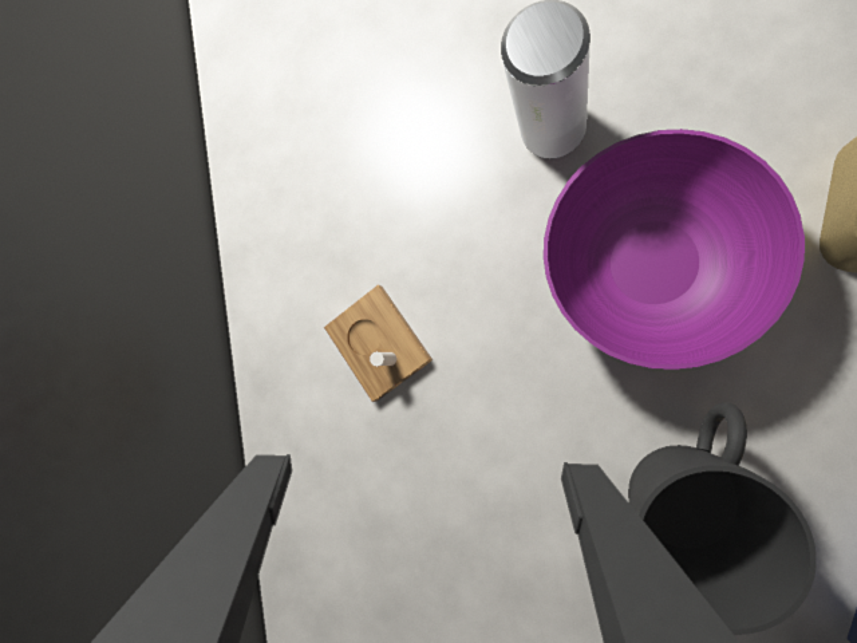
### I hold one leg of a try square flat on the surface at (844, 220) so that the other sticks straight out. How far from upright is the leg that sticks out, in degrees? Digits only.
90

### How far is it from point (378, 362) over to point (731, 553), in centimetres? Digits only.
28.3

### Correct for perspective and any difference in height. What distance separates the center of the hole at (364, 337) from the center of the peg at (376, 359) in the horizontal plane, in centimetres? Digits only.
3.1

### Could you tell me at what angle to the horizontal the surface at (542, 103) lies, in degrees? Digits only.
90

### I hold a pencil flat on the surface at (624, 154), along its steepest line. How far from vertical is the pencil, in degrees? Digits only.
14

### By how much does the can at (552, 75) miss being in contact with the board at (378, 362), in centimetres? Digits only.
16.9

